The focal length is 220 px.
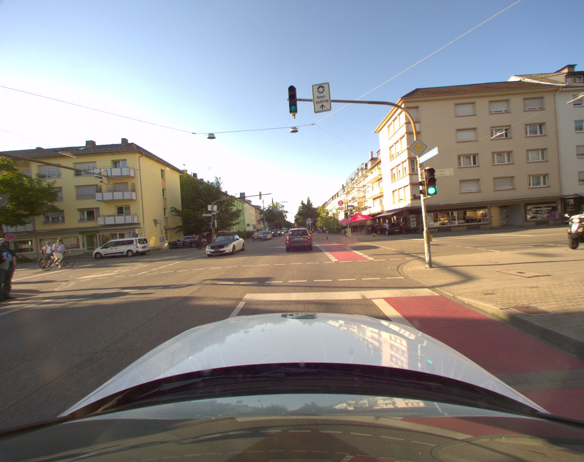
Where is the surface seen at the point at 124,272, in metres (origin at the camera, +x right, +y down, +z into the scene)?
(-8.19, 2.03, 10.43)

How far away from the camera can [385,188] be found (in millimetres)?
30375

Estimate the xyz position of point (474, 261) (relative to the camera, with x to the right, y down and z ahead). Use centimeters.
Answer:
(602, 105, 738)

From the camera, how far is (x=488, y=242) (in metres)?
12.0

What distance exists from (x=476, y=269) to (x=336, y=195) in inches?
2910

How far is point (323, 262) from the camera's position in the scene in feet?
30.2

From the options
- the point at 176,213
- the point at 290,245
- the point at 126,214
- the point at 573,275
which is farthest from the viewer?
the point at 176,213

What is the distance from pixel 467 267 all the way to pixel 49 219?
42388 mm

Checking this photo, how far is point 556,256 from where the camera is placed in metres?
6.99

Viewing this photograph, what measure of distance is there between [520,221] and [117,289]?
34.8 meters

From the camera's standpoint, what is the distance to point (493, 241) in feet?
39.8

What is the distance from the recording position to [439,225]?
77.9 ft

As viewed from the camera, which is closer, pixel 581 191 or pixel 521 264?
pixel 521 264

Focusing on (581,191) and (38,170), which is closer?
(581,191)

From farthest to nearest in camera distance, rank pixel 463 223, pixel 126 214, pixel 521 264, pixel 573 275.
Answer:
1. pixel 126 214
2. pixel 463 223
3. pixel 521 264
4. pixel 573 275

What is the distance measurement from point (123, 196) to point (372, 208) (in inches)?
1391

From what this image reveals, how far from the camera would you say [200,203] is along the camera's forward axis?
1211 inches

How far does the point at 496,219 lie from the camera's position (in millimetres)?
25050

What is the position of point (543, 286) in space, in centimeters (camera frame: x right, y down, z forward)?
(499, 113, 442)

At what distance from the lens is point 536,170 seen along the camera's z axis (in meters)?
23.7

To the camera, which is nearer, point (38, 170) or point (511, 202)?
point (511, 202)

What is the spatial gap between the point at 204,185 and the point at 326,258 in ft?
89.0

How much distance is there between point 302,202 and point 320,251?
1297 inches
